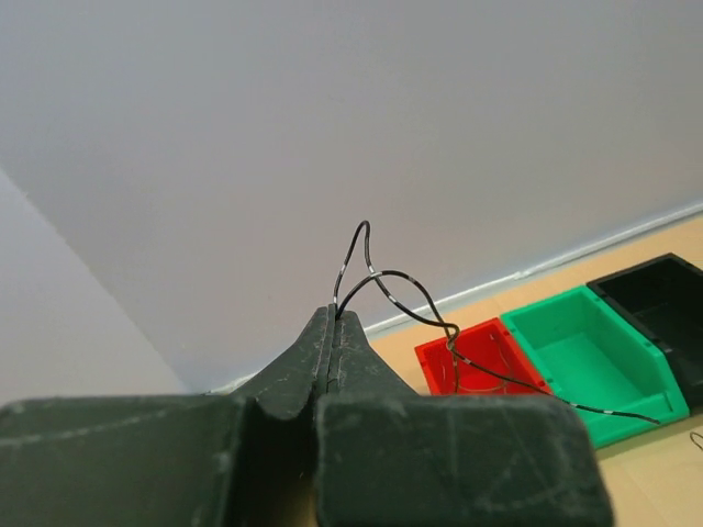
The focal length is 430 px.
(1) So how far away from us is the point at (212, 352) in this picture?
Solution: The depth is 749 millimeters.
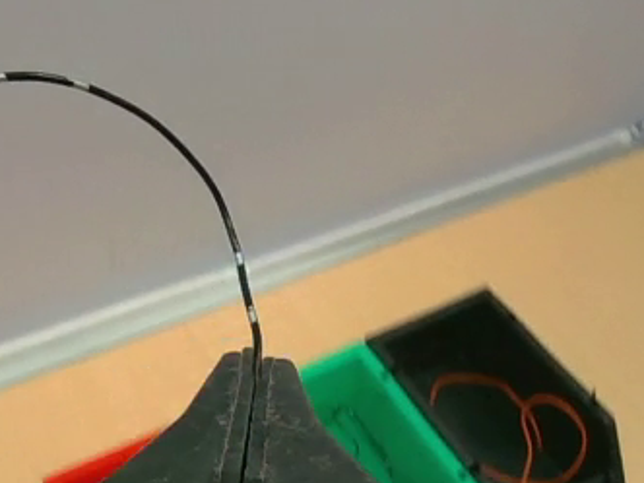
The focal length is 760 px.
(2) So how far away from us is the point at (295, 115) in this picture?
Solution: The depth is 626 millimeters.
